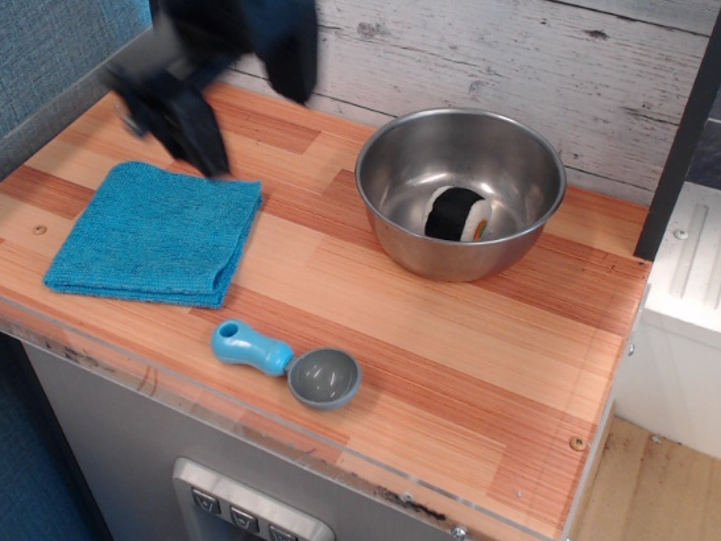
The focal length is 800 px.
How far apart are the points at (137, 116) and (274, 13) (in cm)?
6.2
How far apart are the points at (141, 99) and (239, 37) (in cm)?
4.4
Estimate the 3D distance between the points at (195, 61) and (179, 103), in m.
0.025
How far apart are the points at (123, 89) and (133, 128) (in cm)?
1.9
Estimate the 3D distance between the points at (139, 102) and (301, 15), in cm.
7.6
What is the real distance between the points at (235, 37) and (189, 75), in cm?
3.1
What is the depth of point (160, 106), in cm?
29.3
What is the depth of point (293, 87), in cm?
35.6
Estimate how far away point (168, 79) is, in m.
0.291
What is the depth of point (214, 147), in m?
0.313
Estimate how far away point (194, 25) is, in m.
0.288
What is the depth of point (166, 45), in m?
0.283
